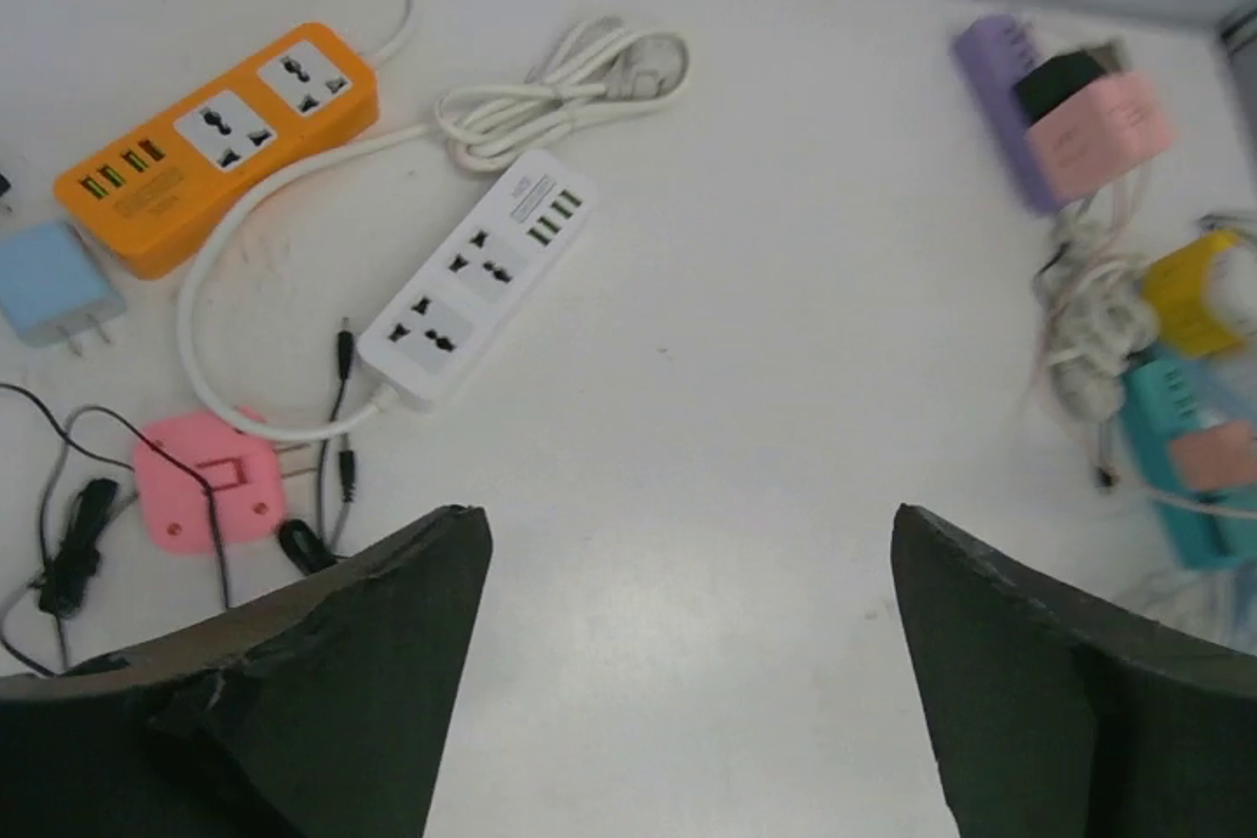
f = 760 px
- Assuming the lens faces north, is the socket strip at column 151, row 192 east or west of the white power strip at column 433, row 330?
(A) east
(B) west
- (B)
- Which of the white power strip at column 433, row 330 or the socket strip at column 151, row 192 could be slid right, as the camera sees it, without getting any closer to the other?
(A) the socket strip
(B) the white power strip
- (B)
